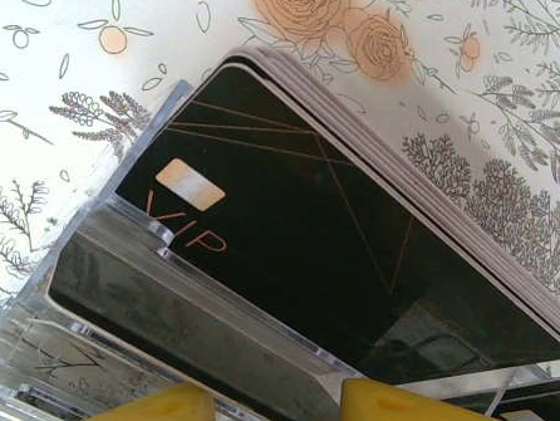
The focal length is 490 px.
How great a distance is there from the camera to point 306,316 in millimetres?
109

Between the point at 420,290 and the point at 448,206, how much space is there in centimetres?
1.9

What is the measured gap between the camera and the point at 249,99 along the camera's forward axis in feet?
0.225

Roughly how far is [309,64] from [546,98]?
139 millimetres

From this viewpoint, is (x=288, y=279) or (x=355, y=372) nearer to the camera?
(x=288, y=279)

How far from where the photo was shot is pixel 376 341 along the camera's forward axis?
0.109 meters

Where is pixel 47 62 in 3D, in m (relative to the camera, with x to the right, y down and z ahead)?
(-0.076, -0.048, 0.158)

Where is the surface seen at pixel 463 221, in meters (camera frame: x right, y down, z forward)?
(0.031, 0.002, 0.082)

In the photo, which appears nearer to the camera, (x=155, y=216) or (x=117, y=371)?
(x=155, y=216)

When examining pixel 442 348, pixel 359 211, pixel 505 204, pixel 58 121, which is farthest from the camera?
pixel 505 204

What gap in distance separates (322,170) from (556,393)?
86 millimetres

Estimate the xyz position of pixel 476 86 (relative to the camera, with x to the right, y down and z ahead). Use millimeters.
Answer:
(93, -59, 234)

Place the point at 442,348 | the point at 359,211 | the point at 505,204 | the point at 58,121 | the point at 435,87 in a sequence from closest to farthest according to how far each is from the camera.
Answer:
the point at 359,211
the point at 442,348
the point at 58,121
the point at 435,87
the point at 505,204

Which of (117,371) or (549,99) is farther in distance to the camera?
(549,99)

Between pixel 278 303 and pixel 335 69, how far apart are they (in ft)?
0.410

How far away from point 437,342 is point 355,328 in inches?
0.68

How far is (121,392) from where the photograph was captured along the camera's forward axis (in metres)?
0.172

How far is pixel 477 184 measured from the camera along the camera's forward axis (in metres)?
0.238

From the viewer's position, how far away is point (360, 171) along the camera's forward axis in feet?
0.241

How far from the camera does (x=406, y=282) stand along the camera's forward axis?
0.091 metres

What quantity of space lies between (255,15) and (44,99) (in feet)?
0.270

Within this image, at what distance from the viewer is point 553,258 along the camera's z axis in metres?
0.263

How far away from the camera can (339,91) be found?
0.203 m
